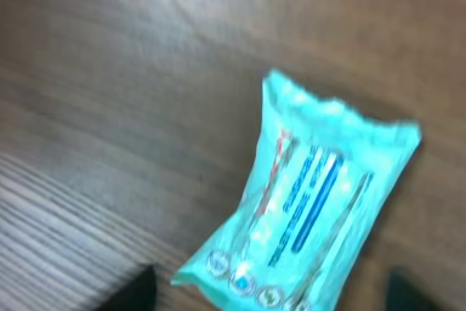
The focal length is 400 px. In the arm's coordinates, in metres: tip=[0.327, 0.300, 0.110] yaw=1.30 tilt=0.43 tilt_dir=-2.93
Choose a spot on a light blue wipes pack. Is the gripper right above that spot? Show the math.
Light blue wipes pack: at (270, 266)
Where the gripper would land: (311, 204)
Offset right in the picture ≈ -0.020 m
Offset up in the picture ≈ -0.032 m
Picture right, in the arm's axes = (cos(yaw), sin(yaw)) = (cos(1.30), sin(1.30)) = (0.267, 0.964)
Picture up, in the arm's axes = (-sin(yaw), cos(yaw)) = (-0.964, 0.267)
Move = offset right * picture right + offset up * picture up = -0.020 * (0.267, 0.964) + (-0.032) * (-0.964, 0.267) = (0.026, -0.028) m
New position = tip + move = (0.327, 0.300) + (0.026, -0.028) = (0.353, 0.272) m
Distance to move = sqrt(0.026^2 + (-0.028)^2) = 0.038 m
Lined up (within 0.02 m)? 0.038 >= 0.02, so no
